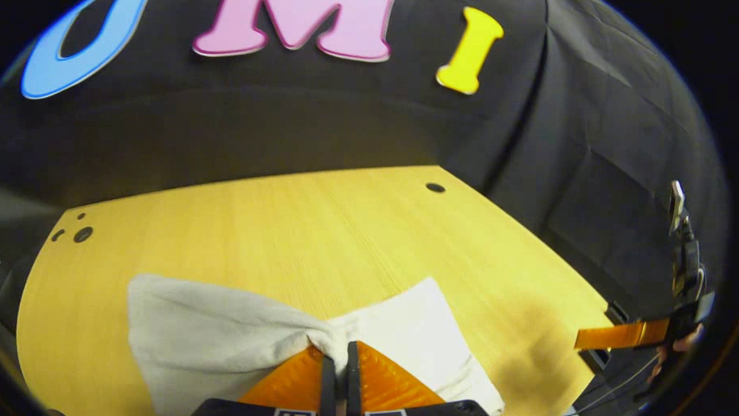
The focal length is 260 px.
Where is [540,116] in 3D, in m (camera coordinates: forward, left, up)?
(0.642, -0.554, 0.343)

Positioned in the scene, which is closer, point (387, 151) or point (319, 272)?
point (319, 272)

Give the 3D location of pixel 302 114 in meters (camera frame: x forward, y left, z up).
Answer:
(0.449, 0.123, 0.205)

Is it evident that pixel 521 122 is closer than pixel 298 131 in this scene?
No

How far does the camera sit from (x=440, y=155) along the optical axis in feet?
2.39

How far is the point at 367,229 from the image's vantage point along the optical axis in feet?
1.46

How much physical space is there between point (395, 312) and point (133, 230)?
47.6 centimetres

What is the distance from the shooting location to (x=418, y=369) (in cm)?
20.7

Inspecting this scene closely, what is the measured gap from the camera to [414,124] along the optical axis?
0.60m

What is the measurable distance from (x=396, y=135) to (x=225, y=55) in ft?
1.40

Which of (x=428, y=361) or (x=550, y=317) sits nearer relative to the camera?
(x=428, y=361)

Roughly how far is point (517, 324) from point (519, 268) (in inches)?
5.81

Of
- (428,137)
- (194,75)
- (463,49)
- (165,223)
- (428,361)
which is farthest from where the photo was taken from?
(428,137)

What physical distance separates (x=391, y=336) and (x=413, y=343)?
2.6cm

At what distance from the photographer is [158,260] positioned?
0.28m

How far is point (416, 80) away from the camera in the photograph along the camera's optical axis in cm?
49.9

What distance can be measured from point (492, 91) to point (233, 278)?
773 millimetres

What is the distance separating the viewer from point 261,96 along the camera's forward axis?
38.0cm

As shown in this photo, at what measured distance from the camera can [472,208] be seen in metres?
0.60

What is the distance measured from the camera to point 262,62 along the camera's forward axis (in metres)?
0.33

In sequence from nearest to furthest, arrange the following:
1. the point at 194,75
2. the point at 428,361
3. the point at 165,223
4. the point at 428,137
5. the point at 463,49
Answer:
1. the point at 428,361
2. the point at 194,75
3. the point at 165,223
4. the point at 463,49
5. the point at 428,137

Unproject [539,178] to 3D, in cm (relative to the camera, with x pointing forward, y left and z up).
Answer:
(72.2, -57.3, 12.3)

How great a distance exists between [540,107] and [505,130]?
0.538 ft
